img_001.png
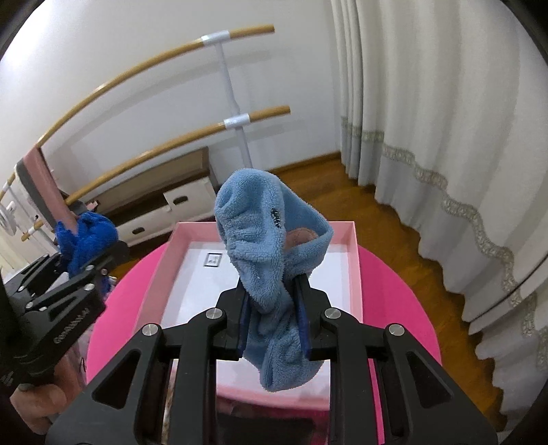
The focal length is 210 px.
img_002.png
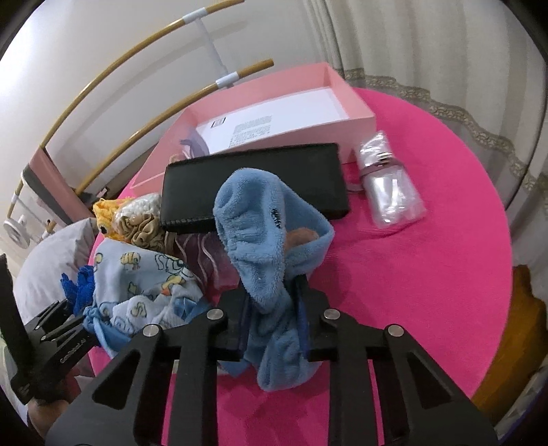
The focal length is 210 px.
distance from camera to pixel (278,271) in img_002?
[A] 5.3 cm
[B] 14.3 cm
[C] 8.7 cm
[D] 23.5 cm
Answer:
C
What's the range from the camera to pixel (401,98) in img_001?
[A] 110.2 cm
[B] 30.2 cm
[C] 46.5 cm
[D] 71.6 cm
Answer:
D
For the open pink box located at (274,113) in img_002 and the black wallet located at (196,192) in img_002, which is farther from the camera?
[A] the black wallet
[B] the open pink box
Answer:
B
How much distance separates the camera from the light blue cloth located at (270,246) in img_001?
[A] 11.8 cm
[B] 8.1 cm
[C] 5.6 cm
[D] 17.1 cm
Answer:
B
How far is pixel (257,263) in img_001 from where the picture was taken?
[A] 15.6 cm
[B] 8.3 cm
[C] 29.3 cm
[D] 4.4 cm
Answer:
B
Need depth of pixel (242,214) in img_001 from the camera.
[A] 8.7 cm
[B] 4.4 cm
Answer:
A
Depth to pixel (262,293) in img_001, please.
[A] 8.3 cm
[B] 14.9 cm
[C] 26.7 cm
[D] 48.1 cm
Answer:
A
